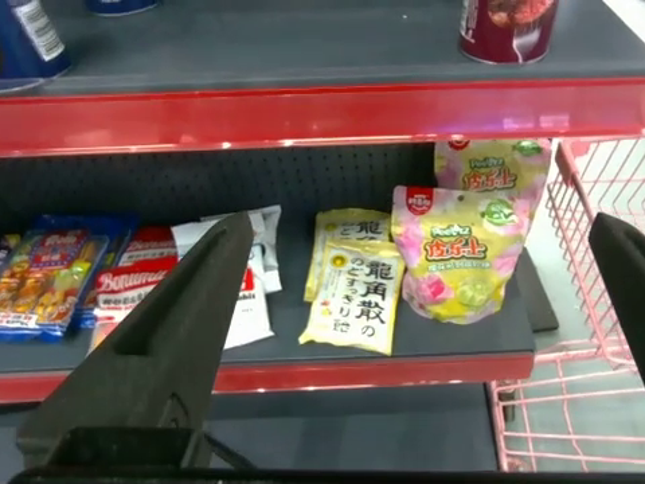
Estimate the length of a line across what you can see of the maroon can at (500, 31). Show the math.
Actual size: about 6.1 cm
Endpoints: (461, 31), (551, 31)
Size in pixels = 551 - 461 = 90 px
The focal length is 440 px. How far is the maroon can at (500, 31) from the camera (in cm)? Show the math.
Distance from the camera = focal length * actual size / size in pixels = 440 * 6.1 / 90 = 29.8 cm
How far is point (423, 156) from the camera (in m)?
0.731
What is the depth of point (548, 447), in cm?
98.8
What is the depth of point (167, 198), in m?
0.778
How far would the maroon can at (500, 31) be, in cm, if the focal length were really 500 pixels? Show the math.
Distance from the camera = focal length * actual size / size in pixels = 500 * 6.1 / 90 = 33.9 cm
